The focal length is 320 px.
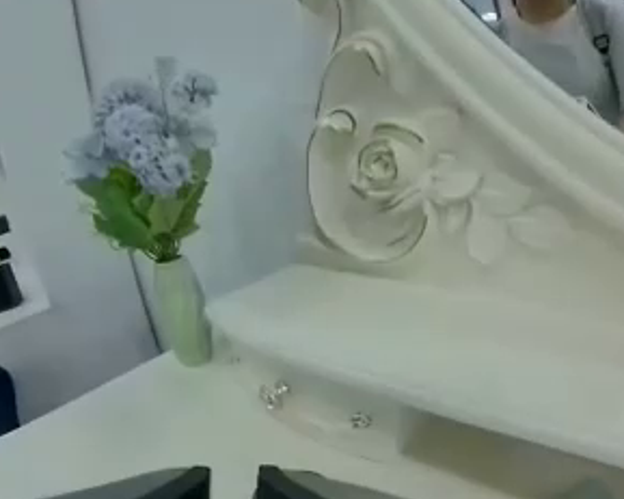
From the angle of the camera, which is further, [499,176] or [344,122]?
[344,122]

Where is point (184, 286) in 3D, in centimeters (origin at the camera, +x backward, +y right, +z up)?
(-31.7, -13.0, -3.6)

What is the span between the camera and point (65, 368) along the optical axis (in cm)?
64.3

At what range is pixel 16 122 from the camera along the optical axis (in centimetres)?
55.1

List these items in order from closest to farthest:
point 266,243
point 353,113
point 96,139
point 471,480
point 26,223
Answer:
point 471,480
point 96,139
point 353,113
point 266,243
point 26,223

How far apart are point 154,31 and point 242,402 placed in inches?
22.05

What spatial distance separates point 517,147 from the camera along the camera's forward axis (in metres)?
0.197

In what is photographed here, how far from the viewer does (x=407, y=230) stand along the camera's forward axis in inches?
10.47

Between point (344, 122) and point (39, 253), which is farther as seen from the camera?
point (39, 253)

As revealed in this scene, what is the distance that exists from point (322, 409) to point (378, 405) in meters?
0.045

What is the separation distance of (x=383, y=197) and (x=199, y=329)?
22.7 cm

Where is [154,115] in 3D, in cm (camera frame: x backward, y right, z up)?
(-20.8, -10.5, 9.8)

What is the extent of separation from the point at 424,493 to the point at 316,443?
0.087m

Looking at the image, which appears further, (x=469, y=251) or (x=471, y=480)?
(x=469, y=251)

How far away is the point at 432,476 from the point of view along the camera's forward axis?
18.7 cm

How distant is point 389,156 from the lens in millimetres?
244

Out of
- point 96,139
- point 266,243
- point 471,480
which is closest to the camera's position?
point 471,480

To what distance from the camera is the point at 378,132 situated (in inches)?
10.02

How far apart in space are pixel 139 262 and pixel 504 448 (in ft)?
2.730

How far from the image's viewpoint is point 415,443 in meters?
0.215

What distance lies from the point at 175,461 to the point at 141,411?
0.085m

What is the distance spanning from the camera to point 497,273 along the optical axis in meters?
0.232

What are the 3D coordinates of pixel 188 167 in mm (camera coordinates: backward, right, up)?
(-219, -84, 60)
